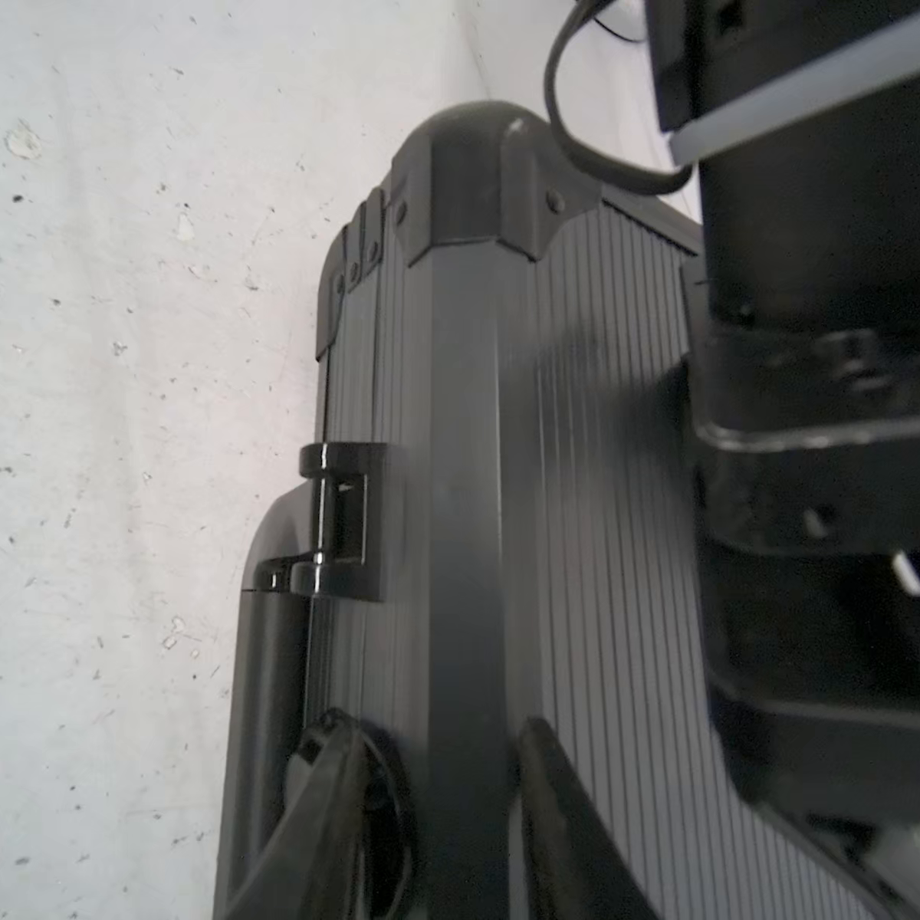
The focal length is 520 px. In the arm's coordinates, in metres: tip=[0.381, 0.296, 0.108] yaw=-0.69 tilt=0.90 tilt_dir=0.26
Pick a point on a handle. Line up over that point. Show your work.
Handle: at (274, 678)
Going straight down, the gripper lands at: (471, 758)
Offset right in the image ≈ -0.017 m
Offset up in the image ≈ 0.007 m
Image right, in the arm's axes = (cos(yaw), sin(yaw)) = (cos(-0.69), sin(-0.69)) = (0.771, -0.637)
Image up, in the arm's axes = (-sin(yaw), cos(yaw)) = (0.637, 0.771)
Move = offset right × image right + offset up × image up = -0.017 × (0.771, -0.637) + 0.007 × (0.637, 0.771) = (-0.009, 0.016) m
Goal = tip + move = (0.381, 0.296) + (-0.009, 0.016) = (0.372, 0.312) m
Length of the move = √((-0.009)² + 0.016²) = 0.018 m
Already lined up (within 0.02 m)? 0.018 < 0.02, so yes
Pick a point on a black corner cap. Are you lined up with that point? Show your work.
Black corner cap: at (480, 184)
Going straight down, the gripper lands at: (471, 758)
Offset right in the image ≈ 0.000 m
Offset up in the image ≈ 0.112 m
Image right, in the arm's axes = (cos(yaw), sin(yaw)) = (cos(-0.69), sin(-0.69)) = (0.771, -0.637)
Image up, in the arm's axes = (-sin(yaw), cos(yaw)) = (0.637, 0.771)
Move = offset right × image right + offset up × image up = 0.000 × (0.771, -0.637) + 0.112 × (0.637, 0.771) = (0.071, 0.086) m
Goal = tip + move = (0.381, 0.296) + (0.071, 0.086) = (0.452, 0.382) m
Length of the move = √(0.071² + 0.086²) = 0.112 m
Lined up (within 0.02 m)? 0.112 ≥ 0.02, so no
